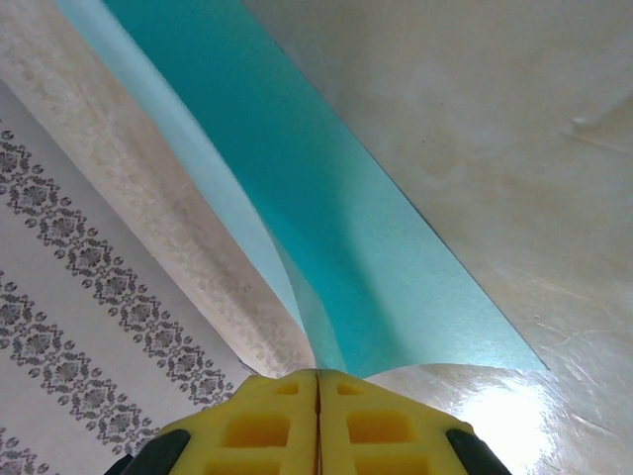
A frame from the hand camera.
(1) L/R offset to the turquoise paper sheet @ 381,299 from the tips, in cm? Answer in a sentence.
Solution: Relative to the jaws, the side-to-side position of the turquoise paper sheet @ 381,299 is 2.2 cm to the right.
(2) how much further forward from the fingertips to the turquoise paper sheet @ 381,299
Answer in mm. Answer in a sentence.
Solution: The approach-axis offset between the TCP and the turquoise paper sheet @ 381,299 is 44 mm.
